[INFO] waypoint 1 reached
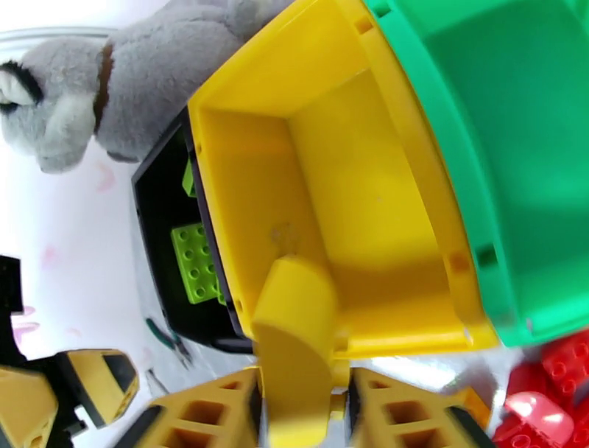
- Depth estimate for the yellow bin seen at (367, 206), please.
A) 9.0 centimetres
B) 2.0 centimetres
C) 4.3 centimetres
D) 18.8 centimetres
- D
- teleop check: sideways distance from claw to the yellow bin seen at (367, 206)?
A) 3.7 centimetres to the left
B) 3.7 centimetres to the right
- B
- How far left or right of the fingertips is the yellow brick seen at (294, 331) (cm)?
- 0.4 centimetres to the left
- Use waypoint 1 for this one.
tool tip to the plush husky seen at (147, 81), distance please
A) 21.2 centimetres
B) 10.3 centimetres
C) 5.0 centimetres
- A
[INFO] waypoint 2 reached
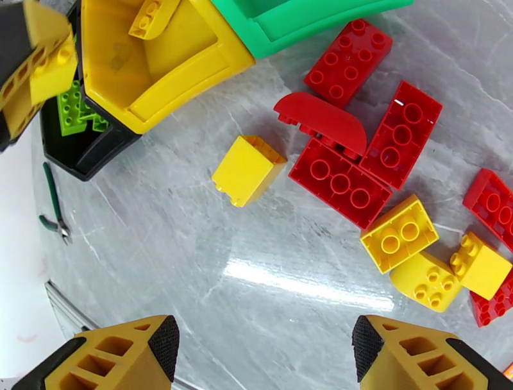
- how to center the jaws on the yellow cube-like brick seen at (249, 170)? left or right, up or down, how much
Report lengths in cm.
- 1.2 centimetres to the left; 1.8 centimetres up
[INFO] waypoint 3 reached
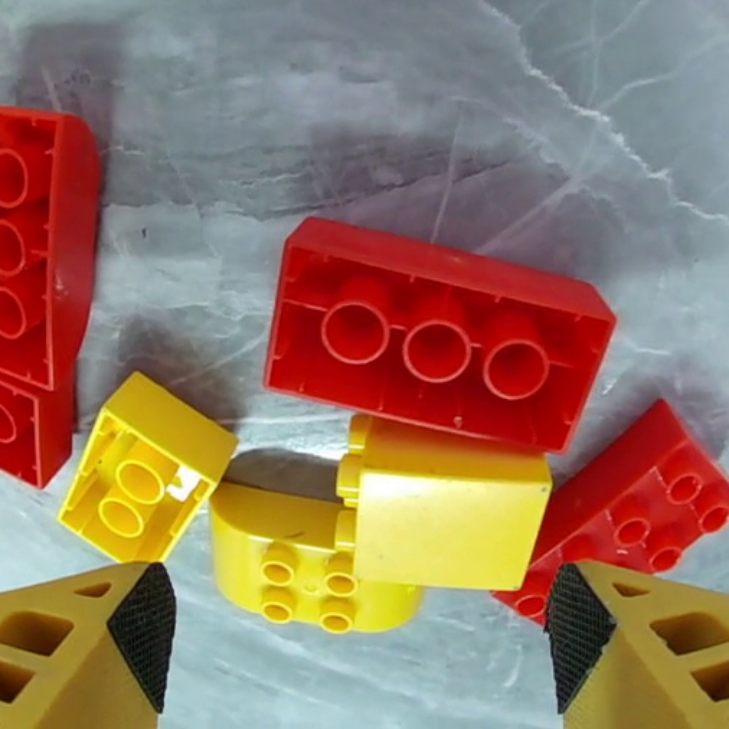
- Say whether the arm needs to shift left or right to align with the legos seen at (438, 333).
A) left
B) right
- B
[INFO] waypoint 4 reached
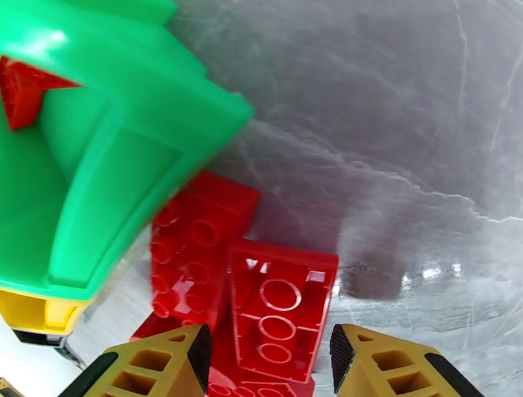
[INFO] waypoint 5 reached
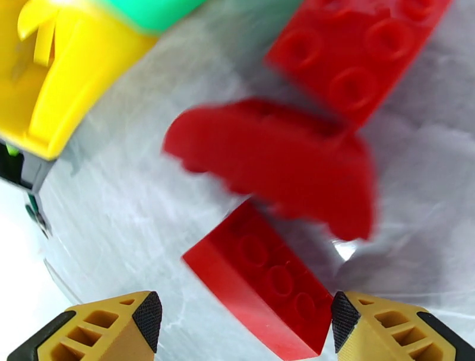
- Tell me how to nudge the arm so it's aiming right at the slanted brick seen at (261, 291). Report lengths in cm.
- 0.3 centimetres to the right; 1.6 centimetres up
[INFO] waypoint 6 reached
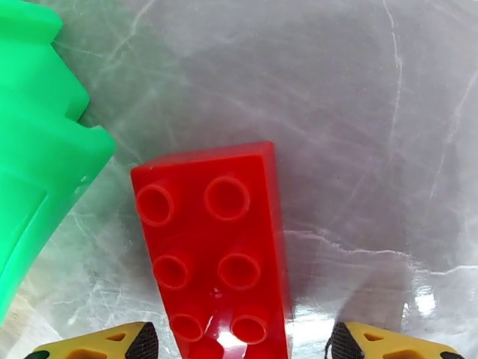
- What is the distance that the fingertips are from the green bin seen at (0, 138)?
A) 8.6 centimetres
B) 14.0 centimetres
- A
